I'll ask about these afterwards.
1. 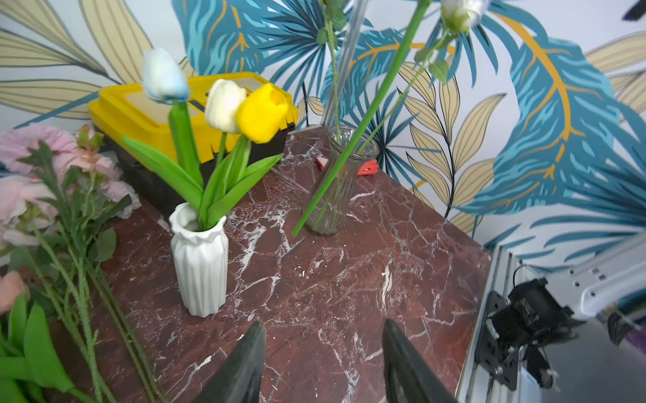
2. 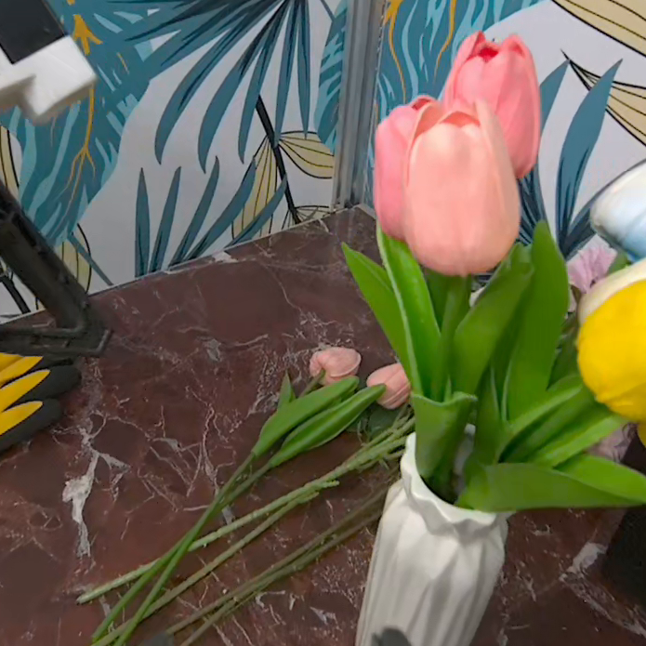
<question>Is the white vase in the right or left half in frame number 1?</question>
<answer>left</answer>
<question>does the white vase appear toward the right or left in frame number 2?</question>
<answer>right</answer>
